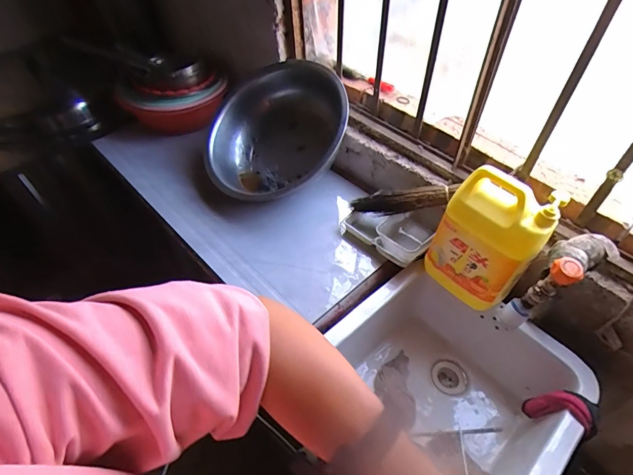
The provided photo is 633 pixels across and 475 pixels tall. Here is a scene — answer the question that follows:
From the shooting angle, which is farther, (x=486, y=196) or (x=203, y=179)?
(x=203, y=179)

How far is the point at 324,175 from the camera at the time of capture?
104.6 centimetres

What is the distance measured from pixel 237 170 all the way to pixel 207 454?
83.0 cm

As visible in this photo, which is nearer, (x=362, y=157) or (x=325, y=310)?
(x=325, y=310)

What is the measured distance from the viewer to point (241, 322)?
0.939 feet

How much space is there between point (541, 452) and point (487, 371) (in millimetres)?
242

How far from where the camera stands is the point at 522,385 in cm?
87.8

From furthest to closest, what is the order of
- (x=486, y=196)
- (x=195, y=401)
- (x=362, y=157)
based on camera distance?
(x=362, y=157)
(x=486, y=196)
(x=195, y=401)

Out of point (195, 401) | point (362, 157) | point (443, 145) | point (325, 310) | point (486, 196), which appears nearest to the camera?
point (195, 401)

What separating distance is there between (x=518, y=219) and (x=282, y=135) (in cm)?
70.1

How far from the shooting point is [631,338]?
29.51 inches

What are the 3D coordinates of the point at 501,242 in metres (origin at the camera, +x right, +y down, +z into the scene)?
(0.344, 0.009, 0.720)

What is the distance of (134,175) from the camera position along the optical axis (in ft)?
3.917

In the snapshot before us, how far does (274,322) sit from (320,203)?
2.604 feet

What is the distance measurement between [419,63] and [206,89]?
2.069ft

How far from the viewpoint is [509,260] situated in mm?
722

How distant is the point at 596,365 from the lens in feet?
2.752

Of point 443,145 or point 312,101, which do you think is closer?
point 443,145

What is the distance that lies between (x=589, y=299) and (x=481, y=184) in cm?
32.6

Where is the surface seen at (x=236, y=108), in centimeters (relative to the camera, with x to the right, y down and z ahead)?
(-22.4, -36.2, 108.4)

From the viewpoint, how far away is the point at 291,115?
1.119 meters

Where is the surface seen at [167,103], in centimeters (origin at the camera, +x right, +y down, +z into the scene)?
(-44.3, -39.9, 115.2)

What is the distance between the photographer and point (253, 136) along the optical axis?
1.143 metres
